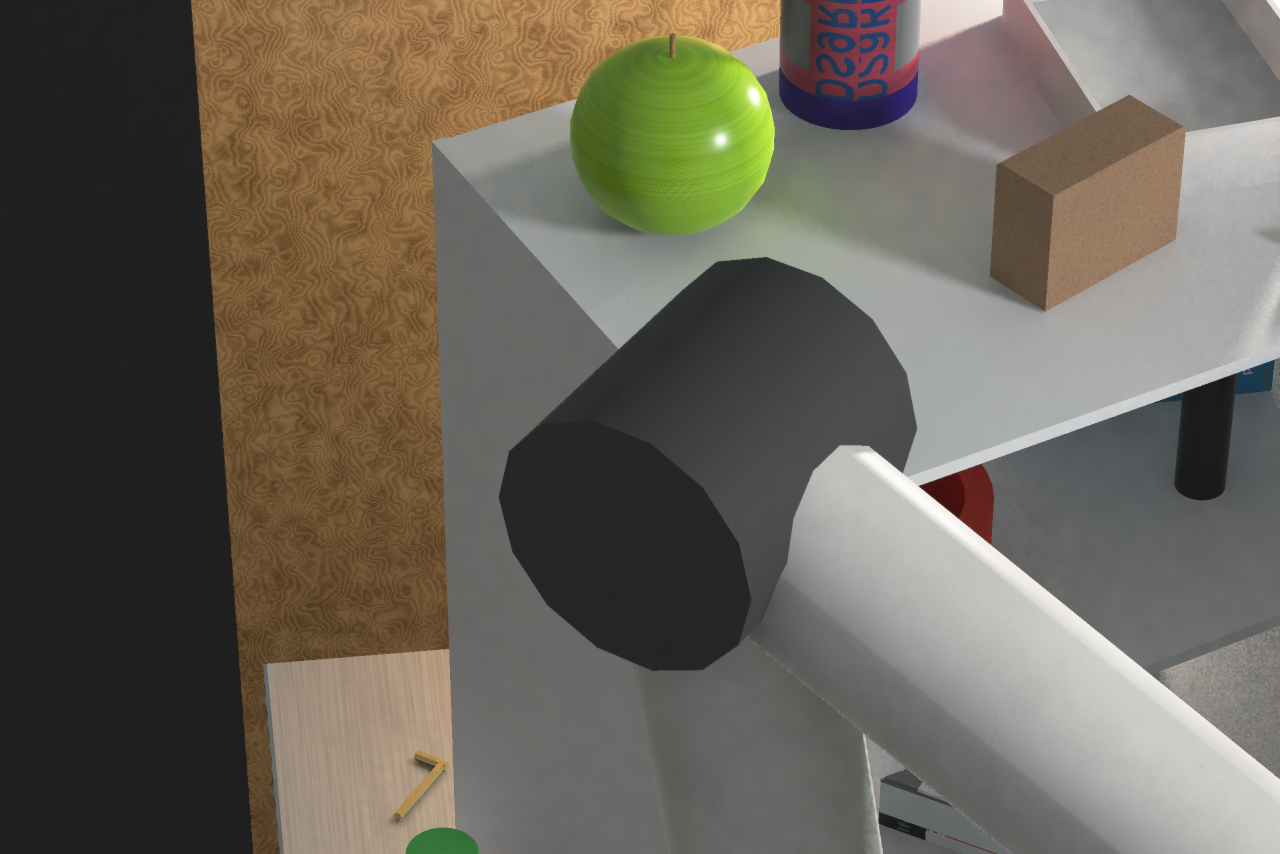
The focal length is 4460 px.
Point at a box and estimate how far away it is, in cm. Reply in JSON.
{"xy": [1086, 202], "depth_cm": 174.6}
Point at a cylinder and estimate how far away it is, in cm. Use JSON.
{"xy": [1205, 439], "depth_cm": 188.2}
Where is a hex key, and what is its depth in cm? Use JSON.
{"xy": [425, 783], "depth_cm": 219.2}
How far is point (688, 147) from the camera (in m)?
1.75
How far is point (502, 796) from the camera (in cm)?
202.6
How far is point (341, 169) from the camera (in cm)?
245.3
